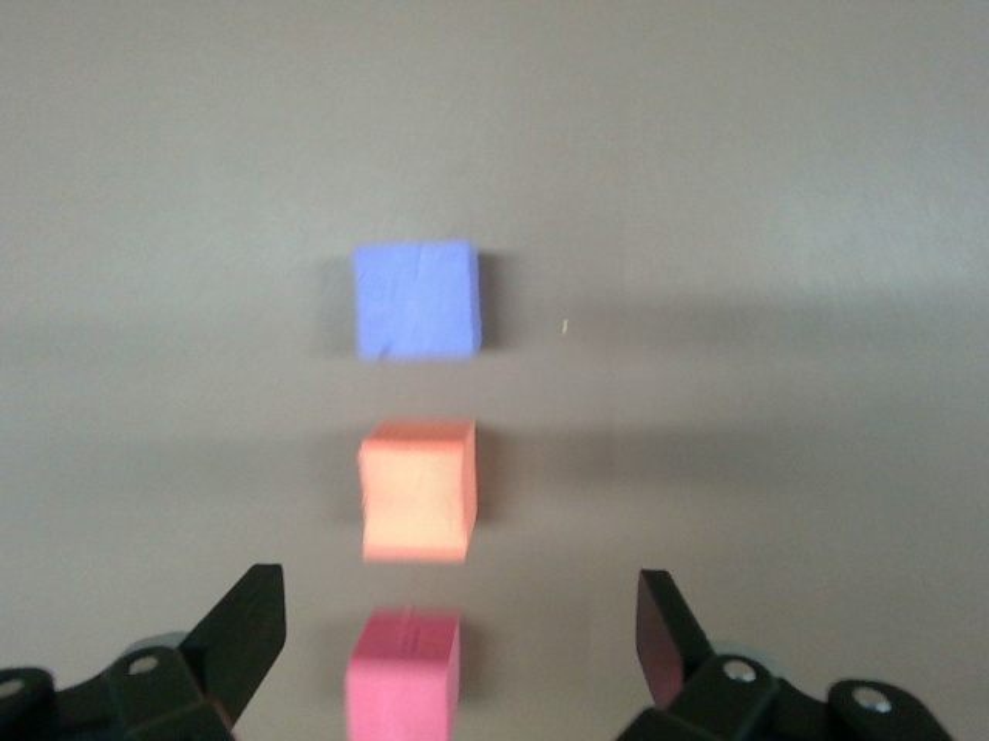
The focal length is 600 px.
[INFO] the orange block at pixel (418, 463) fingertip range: 16.3 cm
